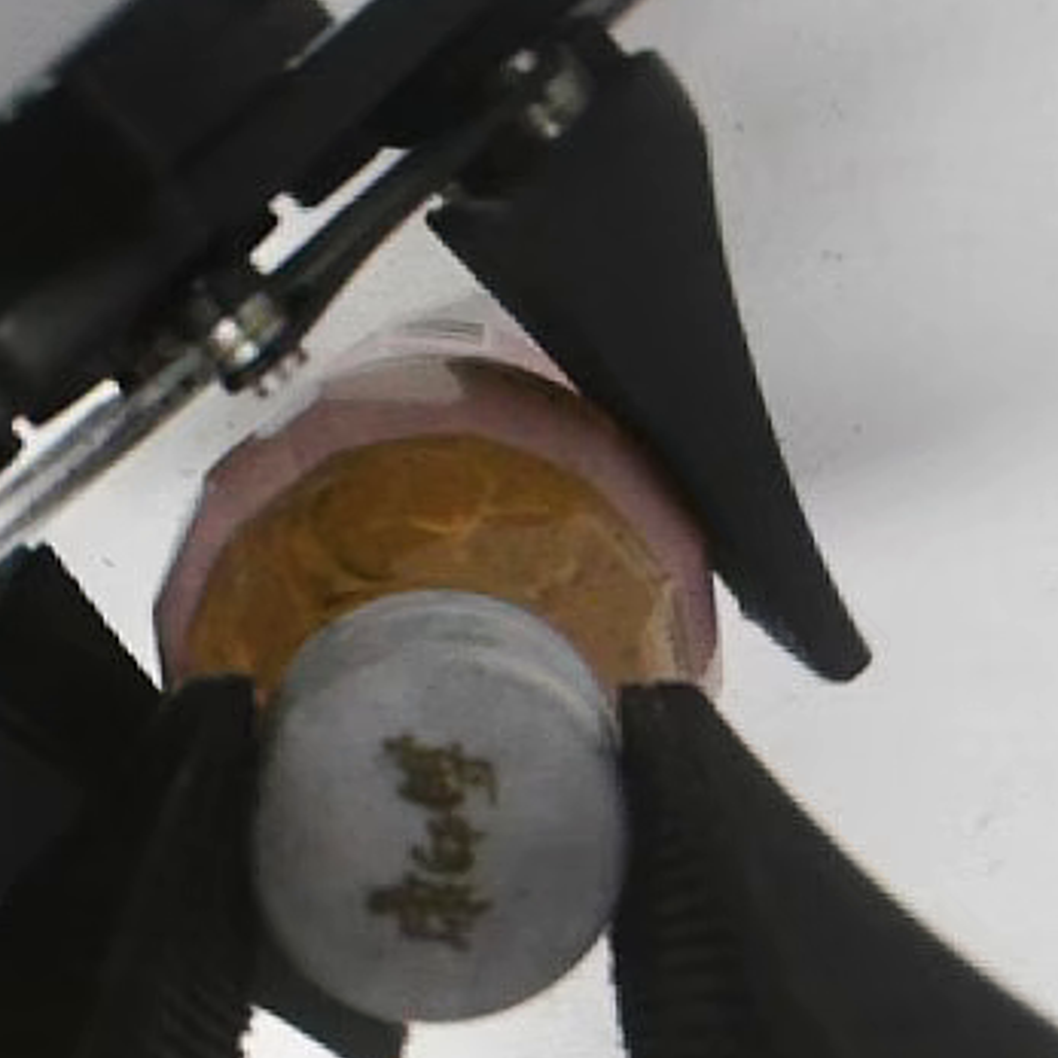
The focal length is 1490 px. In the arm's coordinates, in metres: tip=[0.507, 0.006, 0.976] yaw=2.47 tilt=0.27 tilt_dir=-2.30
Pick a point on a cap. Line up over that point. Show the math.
Cap: pixel (437, 846)
Going straight down, the gripper lands at: (444, 800)
Error right in the picture ≈ 0.000 m
Error up in the picture ≈ 0.002 m
Picture right, in the arm's axes = (cos(yaw), sin(yaw)) = (cos(2.47), sin(2.47)) = (-0.783, 0.622)
Picture up, in the arm's axes = (-sin(yaw), cos(yaw)) = (-0.622, -0.783)
Move = error right × picture right + error up × picture up = 0.000 × (-0.783, 0.622) + 0.002 × (-0.622, -0.783) = (-0.001, -0.002) m
Target = tip + move = (0.507, 0.006) + (-0.001, -0.002) = (0.506, 0.004) m
Distance to move = √((-0.001)² + (-0.002)²) = 0.002 m
Lined up before the move (within 0.02 m)? 0.002 < 0.02, so yes
